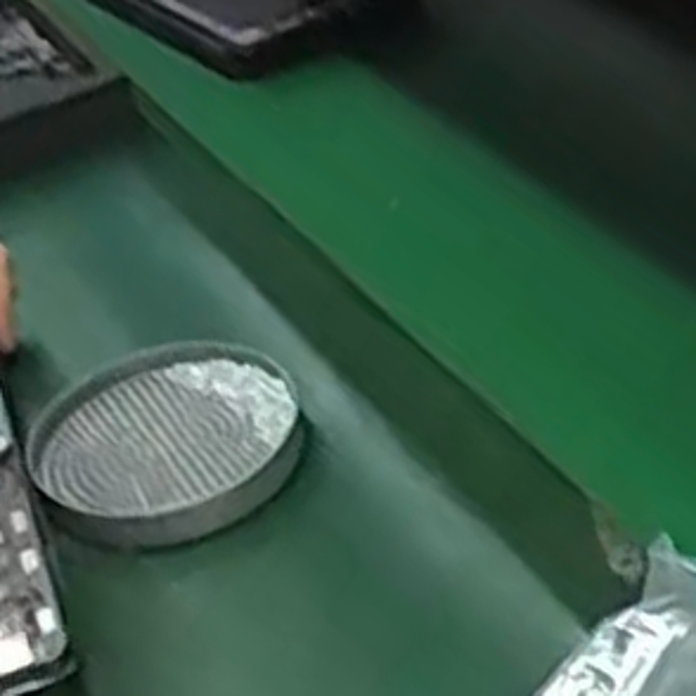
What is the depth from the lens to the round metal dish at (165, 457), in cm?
66.3
